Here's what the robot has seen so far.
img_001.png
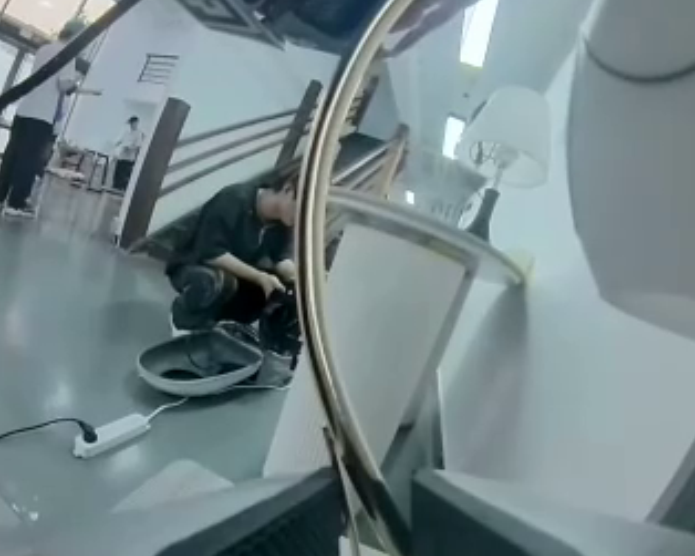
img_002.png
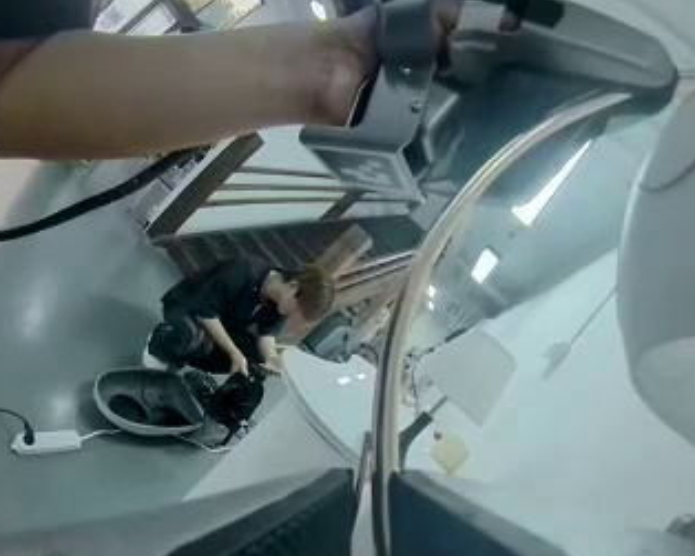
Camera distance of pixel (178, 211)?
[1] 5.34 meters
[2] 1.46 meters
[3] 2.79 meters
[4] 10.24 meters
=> [3] 2.79 meters
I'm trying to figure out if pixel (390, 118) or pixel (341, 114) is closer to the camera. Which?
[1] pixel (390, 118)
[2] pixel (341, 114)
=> [1] pixel (390, 118)
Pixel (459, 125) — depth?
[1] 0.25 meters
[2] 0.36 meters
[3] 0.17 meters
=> [3] 0.17 meters
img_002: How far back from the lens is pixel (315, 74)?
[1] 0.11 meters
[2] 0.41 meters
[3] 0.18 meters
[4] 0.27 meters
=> [3] 0.18 meters
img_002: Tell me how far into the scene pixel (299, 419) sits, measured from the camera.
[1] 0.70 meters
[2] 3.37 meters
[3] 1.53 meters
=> [1] 0.70 meters
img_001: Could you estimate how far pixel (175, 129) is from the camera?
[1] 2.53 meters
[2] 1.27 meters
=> [1] 2.53 meters
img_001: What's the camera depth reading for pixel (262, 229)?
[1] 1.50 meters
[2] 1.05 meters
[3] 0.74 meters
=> [1] 1.50 meters
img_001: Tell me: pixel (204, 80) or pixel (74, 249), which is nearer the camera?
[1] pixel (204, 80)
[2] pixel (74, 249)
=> [2] pixel (74, 249)
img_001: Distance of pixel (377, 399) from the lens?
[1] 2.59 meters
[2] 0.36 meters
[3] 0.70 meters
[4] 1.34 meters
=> [3] 0.70 meters
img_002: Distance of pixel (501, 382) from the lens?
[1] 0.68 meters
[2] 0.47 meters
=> [1] 0.68 meters
